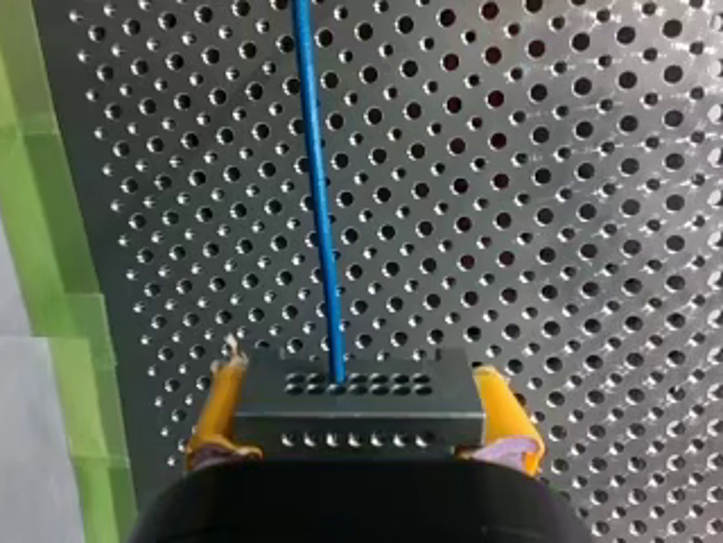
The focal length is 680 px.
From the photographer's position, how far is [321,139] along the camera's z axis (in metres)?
0.355

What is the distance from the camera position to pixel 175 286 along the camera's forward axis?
38.9 cm

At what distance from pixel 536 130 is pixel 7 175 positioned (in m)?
0.293

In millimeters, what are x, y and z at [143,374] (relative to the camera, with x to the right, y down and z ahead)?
(-132, 62, 407)

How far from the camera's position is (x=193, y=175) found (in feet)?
1.219

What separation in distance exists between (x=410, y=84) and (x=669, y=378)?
7.97 inches

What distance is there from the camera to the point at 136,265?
1.278ft

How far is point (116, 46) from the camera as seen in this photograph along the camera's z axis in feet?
1.181

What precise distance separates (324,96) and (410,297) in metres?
0.114

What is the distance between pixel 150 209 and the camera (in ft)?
1.244

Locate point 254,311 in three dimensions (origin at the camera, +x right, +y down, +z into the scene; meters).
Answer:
(-0.061, 0.023, 0.386)

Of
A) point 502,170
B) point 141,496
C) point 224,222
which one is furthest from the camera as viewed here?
point 141,496

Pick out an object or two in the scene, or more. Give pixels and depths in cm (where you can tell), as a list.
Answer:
- blue cable (319,191)
- dark grey connector (358,397): 11.4 cm

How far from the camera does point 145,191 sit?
1.237 feet

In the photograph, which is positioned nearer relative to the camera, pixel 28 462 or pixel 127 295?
pixel 127 295

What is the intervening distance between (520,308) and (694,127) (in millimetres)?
118

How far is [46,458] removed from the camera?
439 mm

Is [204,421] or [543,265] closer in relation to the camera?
[204,421]
